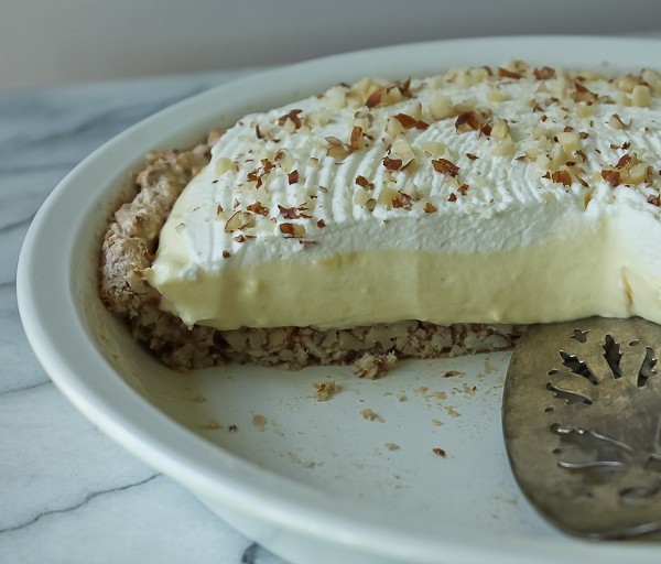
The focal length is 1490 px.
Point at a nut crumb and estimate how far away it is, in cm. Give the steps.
Position in the image: (374, 365)
Opposite edges: (354, 370), (396, 359)
Size in the image = √((396 − 354)² + (370 − 359)²) = 43 px
Actual size ≈ 1.0 cm
Depth = focal length × actual size ÷ size in the image = 1490 × 1.0 ÷ 43 = 34.7 cm
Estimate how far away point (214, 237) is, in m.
0.34
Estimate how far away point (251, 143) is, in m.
0.36
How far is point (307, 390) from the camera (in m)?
0.34
